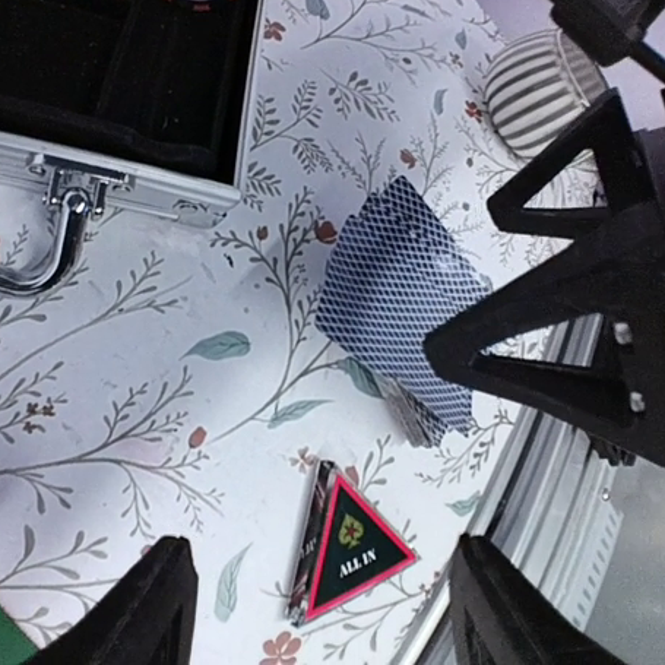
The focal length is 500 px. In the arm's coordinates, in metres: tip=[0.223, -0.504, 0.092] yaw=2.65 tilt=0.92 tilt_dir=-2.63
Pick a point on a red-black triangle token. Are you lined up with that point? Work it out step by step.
Red-black triangle token: pixel (350, 551)
Where the gripper would land if lowered vertically: (185, 512)
Offset right in the image ≈ 0.065 m
Offset up in the image ≈ -0.019 m
Image right, in the arm's axes = (cos(yaw), sin(yaw)) = (cos(2.65), sin(2.65)) = (-0.882, 0.472)
Image up, in the arm's axes = (-sin(yaw), cos(yaw)) = (-0.472, -0.882)
Move = offset right × image right + offset up × image up = 0.065 × (-0.882, 0.472) + (-0.019) × (-0.472, -0.882) = (-0.048, 0.047) m
Target = tip + move = (0.223, -0.504) + (-0.048, 0.047) = (0.175, -0.457) m
Length of the move = √((-0.048)² + 0.047²) = 0.067 m
Lined up (within 0.02 m)? 0.067 ≥ 0.02, so no
